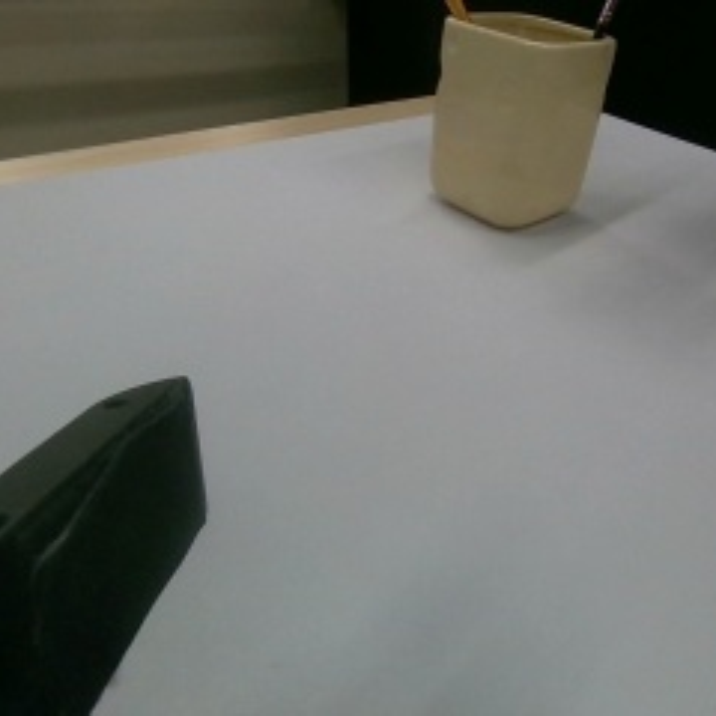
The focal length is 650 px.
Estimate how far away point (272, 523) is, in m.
0.21
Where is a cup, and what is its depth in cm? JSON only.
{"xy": [520, 96], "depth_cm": 35.5}
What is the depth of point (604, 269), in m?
0.38
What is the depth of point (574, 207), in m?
0.45
